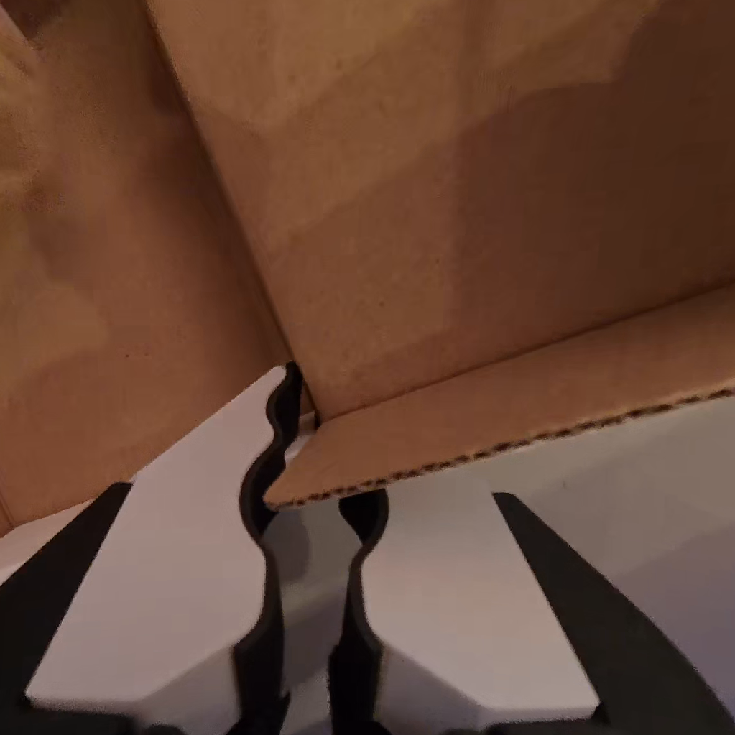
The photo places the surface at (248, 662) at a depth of 6.5cm.
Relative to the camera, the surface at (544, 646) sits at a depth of 6.9cm.
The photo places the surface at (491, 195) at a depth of 9.9cm.
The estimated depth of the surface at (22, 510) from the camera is 16.6cm.
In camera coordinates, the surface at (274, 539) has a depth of 17.6cm.
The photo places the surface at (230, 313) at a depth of 17.5cm.
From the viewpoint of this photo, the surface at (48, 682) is 5.8cm away.
